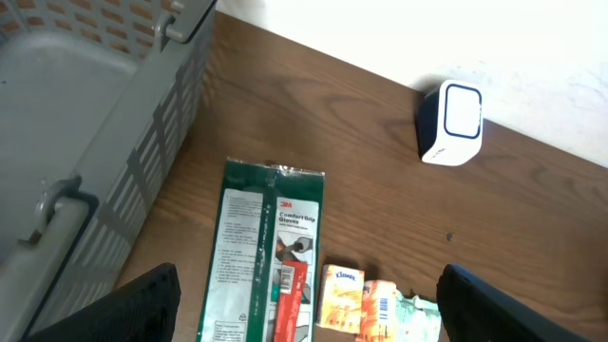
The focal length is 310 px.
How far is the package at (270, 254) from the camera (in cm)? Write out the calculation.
Real size ≈ 13.0 cm
Endpoints: (213, 250), (315, 258)
Size in the image = √((315 - 213)² + (258 - 250)²) = 102 px
Depth = focal length · real size / size in the image = 310 · 13.0 / 102 = 39.5 cm
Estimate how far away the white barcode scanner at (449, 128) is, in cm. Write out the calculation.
Real size ≈ 14.0 cm
Endpoints: (449, 80), (449, 164)
Size in the image = 164 - 80 = 84 px
Depth = focal length · real size / size in the image = 310 · 14.0 / 84 = 51.7 cm
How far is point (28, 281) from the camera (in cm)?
13.7
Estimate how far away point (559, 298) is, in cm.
51.6
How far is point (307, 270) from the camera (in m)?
0.395
